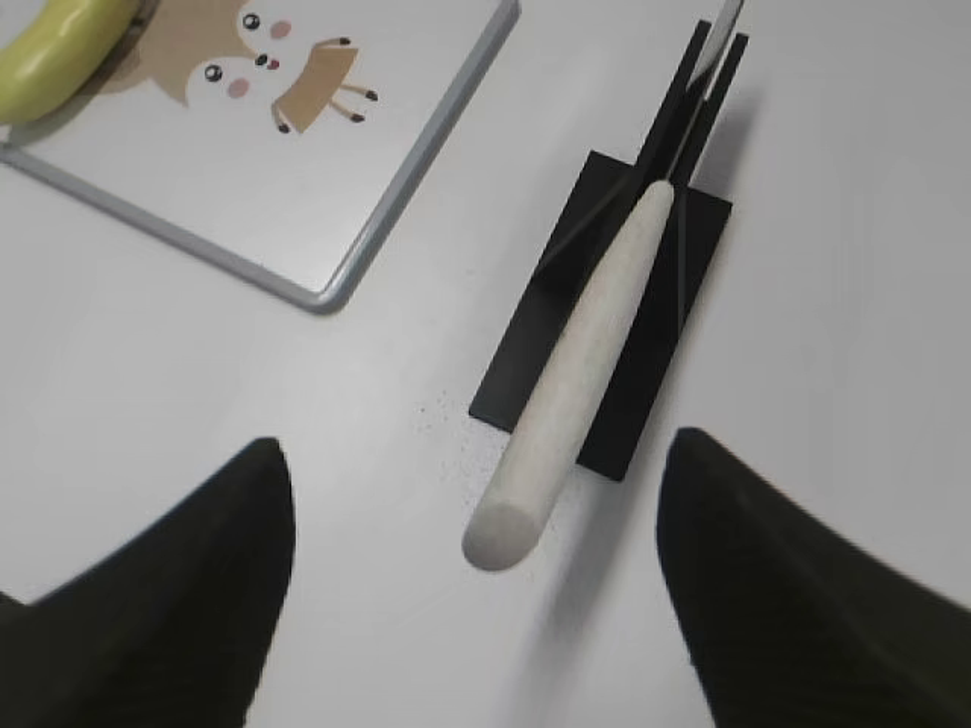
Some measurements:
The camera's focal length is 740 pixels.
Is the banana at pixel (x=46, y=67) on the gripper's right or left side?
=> Left.
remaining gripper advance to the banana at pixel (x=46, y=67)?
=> Around 31.0 centimeters to go.
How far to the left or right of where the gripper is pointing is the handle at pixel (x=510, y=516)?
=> Roughly 0.8 centimeters to the right for the handle at pixel (x=510, y=516).
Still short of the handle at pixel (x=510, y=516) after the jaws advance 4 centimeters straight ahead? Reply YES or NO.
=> YES.
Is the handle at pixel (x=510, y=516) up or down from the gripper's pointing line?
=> In the gripper's frame, pointing straight at the handle at pixel (x=510, y=516) requires the gripper to move down.
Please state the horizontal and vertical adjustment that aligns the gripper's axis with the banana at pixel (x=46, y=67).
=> The sideways and vertical offset from the gripper's axis to the banana at pixel (x=46, y=67) is 21.5 centimeters to the left and 4.0 centimeters up.
